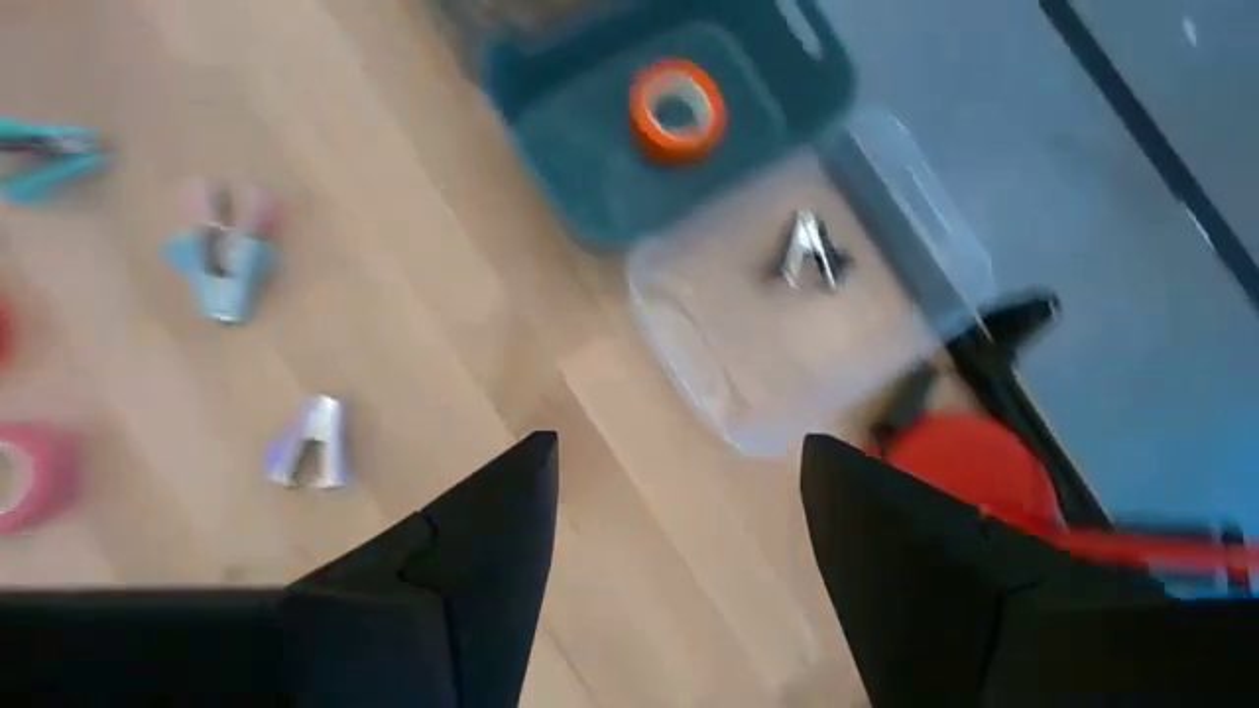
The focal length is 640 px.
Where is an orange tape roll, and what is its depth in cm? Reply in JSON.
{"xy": [671, 79], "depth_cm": 42.4}
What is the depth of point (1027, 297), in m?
0.442
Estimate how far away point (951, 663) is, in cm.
6.7
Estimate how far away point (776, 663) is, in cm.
41.5
